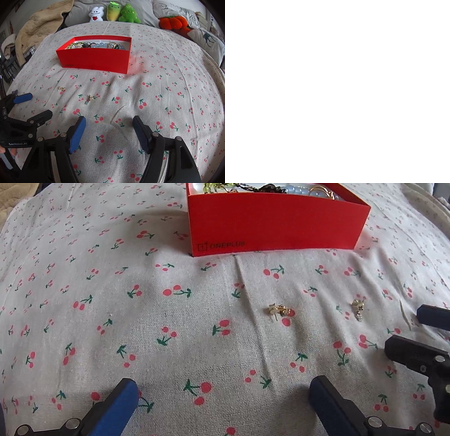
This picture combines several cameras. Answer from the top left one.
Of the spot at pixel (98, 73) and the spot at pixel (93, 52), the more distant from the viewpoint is the spot at pixel (98, 73).
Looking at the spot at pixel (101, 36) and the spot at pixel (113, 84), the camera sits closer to the spot at pixel (113, 84).
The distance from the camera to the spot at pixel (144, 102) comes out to 13.4 cm.
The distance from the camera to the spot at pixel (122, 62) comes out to 16.1 cm.
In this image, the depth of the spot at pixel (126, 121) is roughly 11.5 cm.
